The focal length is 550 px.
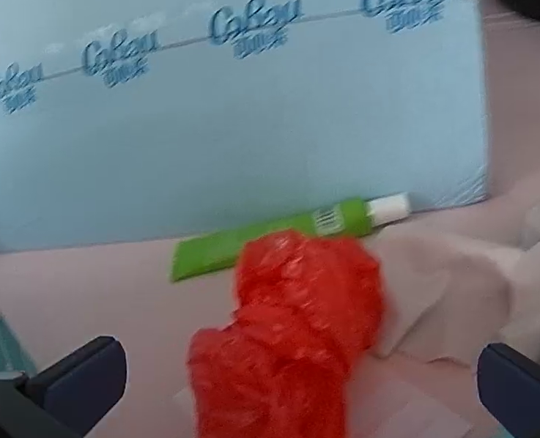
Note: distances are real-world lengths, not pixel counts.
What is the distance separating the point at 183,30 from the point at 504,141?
0.830 ft

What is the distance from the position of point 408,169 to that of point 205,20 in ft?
0.484

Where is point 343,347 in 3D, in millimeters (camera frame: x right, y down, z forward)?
(28, 50, 209)

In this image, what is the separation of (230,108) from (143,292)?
128mm

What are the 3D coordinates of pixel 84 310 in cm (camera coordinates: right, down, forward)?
(-12.1, 6.0, 33.7)

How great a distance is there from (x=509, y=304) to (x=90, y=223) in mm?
289

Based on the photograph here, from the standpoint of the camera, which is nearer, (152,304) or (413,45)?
(413,45)

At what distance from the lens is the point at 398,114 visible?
0.301 m

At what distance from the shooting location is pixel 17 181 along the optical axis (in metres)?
0.376

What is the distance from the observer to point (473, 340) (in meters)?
0.239

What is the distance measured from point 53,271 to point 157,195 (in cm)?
10.5

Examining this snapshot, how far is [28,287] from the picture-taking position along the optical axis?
14.74 inches

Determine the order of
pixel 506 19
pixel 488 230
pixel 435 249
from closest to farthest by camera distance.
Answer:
1. pixel 435 249
2. pixel 488 230
3. pixel 506 19

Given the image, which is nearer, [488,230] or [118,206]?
[488,230]

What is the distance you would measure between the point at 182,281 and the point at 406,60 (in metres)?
0.189

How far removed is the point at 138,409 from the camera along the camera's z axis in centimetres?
26.0

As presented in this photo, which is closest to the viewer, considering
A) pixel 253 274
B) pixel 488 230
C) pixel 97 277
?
pixel 253 274

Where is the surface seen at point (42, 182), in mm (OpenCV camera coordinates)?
(-166, -26, 373)

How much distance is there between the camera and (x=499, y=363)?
0.368 ft

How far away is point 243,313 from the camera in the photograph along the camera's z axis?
0.219 m

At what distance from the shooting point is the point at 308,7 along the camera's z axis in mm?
275

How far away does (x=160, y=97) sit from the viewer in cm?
31.9

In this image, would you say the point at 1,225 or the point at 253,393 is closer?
the point at 253,393
